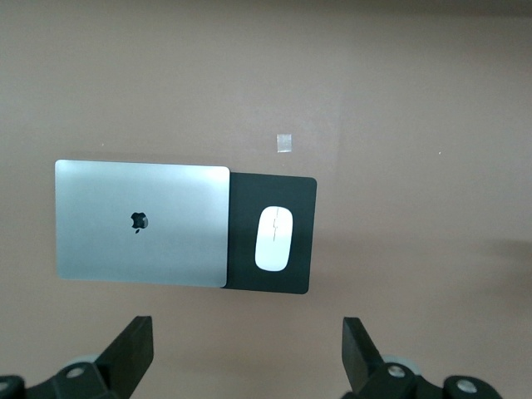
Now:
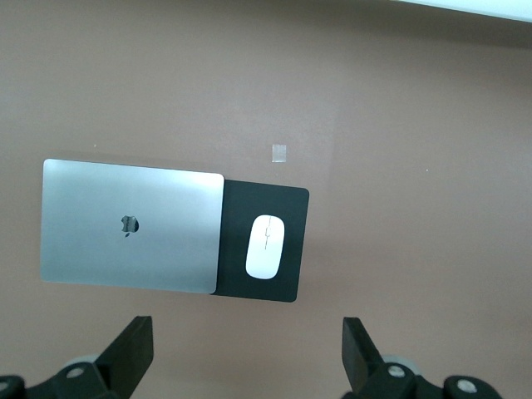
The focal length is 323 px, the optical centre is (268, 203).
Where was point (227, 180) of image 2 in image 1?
[233, 173]
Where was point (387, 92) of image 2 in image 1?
[394, 74]
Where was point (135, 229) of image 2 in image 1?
[145, 225]
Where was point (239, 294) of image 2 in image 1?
[250, 287]
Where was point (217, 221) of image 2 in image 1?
[224, 215]
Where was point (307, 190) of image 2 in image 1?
[314, 180]
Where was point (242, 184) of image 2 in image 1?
[248, 177]
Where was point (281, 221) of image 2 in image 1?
[289, 212]
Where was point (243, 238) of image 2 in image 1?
[252, 230]
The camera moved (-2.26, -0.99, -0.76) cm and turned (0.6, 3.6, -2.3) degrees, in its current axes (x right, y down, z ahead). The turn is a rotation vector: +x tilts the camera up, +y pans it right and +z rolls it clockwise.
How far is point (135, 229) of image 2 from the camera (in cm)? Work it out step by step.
Match in image 1: (145, 225)
Lens distortion: small
Without the rotation = (145, 225) rotated by (-0.6, -3.6, 2.3) degrees = (120, 224)
Parallax in x = 120 - 135 = -15 px
Pixels from centre = 120 - 268 = -148 px
Depth = (focal length * move right - pixels from centre * move ahead) / parallax = (323 * (-2.26) - (-148) * (-0.76)) / (-15) = (-729.98 - 112.48) / (-15) = -842.46 / (-15) = 56.2 cm
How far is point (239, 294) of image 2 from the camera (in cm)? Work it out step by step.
Match in image 1: (250, 287)
Lens distortion: small
Without the rotation = (250, 287) rotated by (-0.6, -3.6, 2.3) degrees = (226, 290)
Parallax in x = 226 - 239 = -13 px
Pixels from centre = 226 - 268 = -42 px
Depth = (focal length * move right - pixels from centre * move ahead) / parallax = (323 * (-2.26) - (-42) * (-0.76)) / (-13) = (-729.98 - 31.92) / (-13) = -761.9 / (-13) = 58.6 cm
